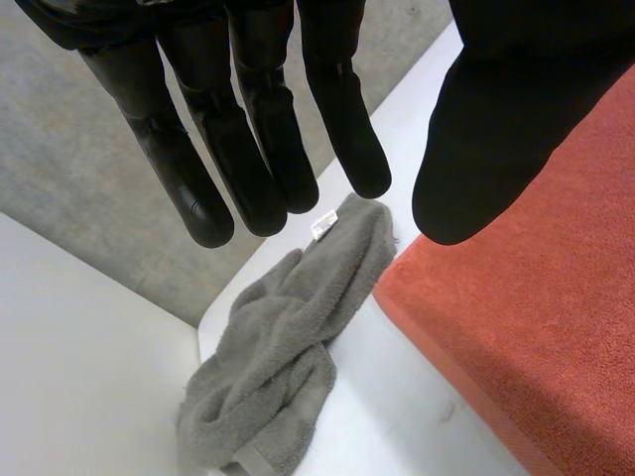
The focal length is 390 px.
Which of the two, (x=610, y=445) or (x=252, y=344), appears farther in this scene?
(x=252, y=344)

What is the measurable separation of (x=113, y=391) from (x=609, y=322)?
505 mm

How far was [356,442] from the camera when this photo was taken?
1.062ft

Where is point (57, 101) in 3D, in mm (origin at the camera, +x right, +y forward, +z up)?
(-420, 621, 225)

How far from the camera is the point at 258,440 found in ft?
1.199

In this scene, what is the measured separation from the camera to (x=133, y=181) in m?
0.692

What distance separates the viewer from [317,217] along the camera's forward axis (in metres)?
0.671

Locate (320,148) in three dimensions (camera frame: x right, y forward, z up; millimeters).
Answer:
(5, 789, 189)

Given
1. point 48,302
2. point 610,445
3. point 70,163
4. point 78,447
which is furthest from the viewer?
point 70,163

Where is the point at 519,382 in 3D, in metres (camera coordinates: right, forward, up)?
(0.134, 0.258, -0.094)

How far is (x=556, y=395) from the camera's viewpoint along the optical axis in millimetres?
238

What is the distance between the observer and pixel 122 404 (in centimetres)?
46.2

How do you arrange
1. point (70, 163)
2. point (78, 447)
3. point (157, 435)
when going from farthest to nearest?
point (70, 163)
point (157, 435)
point (78, 447)

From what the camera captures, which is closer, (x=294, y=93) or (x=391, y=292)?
(x=391, y=292)

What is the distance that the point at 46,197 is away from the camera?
25.75 inches

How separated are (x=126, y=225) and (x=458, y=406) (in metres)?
0.641

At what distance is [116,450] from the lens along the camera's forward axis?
399 mm

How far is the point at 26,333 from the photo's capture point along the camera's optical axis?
454 millimetres

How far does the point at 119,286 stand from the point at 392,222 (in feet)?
1.703

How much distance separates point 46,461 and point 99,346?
201 mm

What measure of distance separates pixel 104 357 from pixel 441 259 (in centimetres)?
44.7

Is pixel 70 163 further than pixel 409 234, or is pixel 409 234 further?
pixel 70 163

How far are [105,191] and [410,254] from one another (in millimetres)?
551
